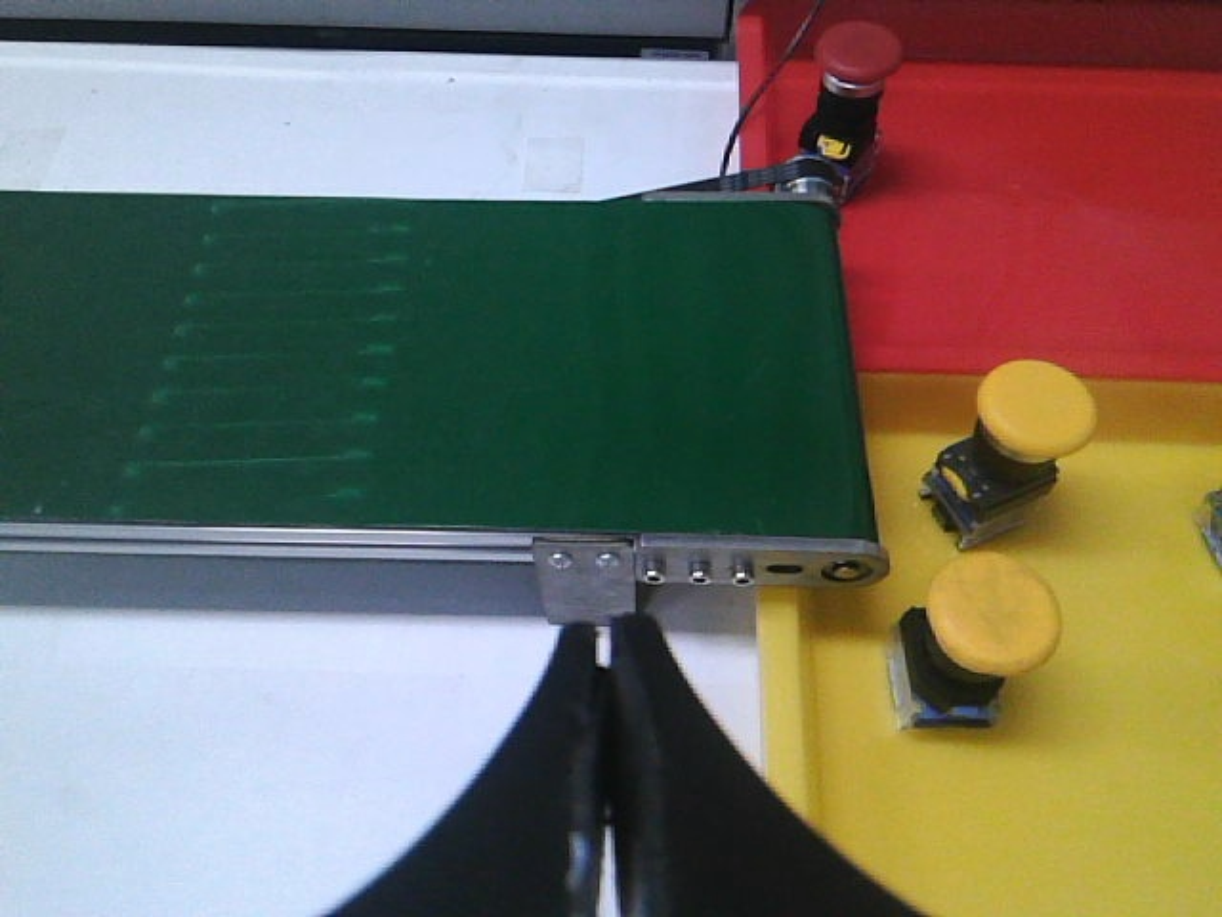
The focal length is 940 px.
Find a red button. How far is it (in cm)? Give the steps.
Location: (860, 52)
Edges: (816, 53), (902, 53)
Size in pixels = 902 − 816 = 86 px
Physical size ≈ 3.7 cm
Depth = focal length × physical size ÷ size in pixels = 940 × 3.7 ÷ 86 = 40.4 cm
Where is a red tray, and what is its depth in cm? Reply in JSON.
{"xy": [1037, 214], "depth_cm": 46.3}
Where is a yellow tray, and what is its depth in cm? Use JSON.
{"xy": [1079, 807], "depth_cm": 31.8}
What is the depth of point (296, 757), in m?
0.334
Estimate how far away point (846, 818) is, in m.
0.318
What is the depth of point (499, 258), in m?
0.363
